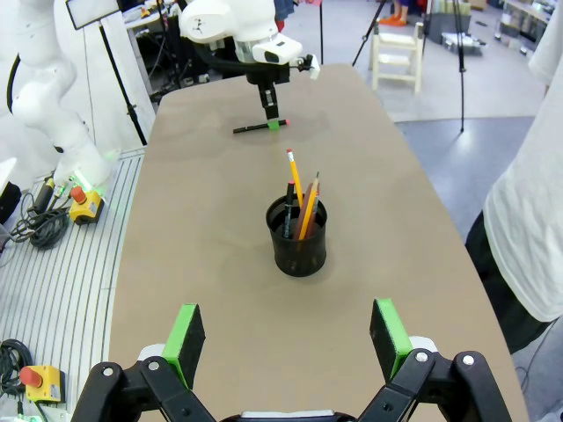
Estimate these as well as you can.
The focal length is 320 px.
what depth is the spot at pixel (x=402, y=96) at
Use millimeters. Depth: 2479 millimeters.
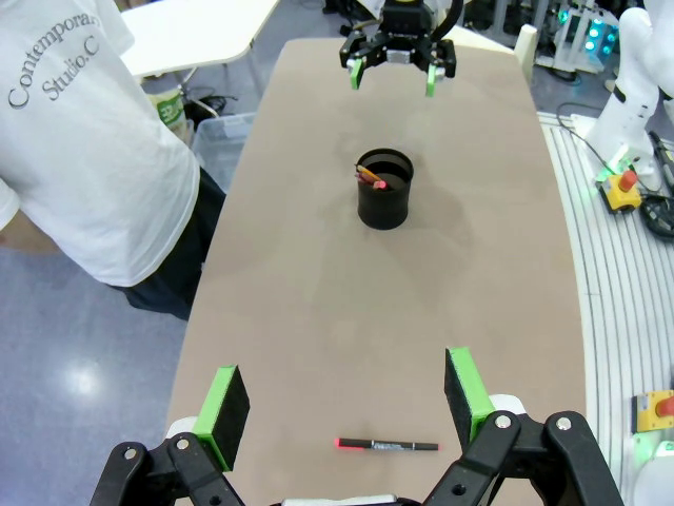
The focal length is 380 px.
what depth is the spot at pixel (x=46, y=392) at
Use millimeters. Depth: 1421 millimeters.
